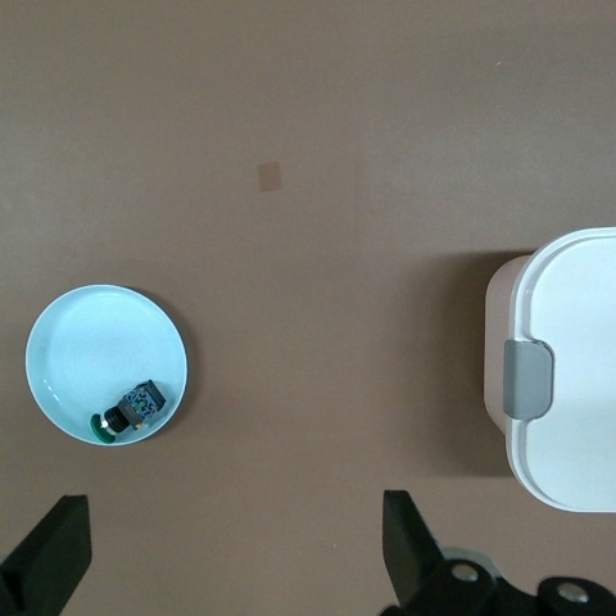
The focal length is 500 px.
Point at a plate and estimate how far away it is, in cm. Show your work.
Position in the image: (103, 339)
Edge pixels: (26, 365), (186, 365)
Apparent size = 186 − 26 = 160 px
True size ≈ 18.5 cm
Distance = focal length × true size ÷ apparent size = 500 × 18.5 ÷ 160 = 57.8 cm
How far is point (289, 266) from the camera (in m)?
0.553
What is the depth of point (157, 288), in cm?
56.3
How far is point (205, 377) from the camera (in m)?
0.573
